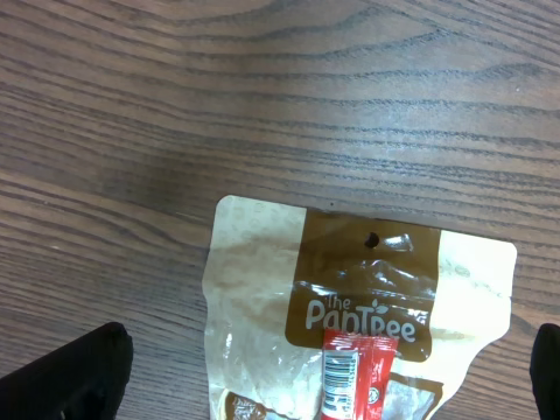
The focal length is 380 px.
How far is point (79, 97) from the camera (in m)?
0.174
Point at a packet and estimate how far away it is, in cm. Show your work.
Pixel: (314, 270)
Endpoints: (207, 305), (481, 348)
Apparent size = √((481 − 207)² + (348 − 305)²) = 277 px
Actual size ≈ 14.0 cm
Depth = focal length × actual size / apparent size = 380 × 14.0 / 277 = 19.2 cm
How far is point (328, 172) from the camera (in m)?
0.188
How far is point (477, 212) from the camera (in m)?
0.197
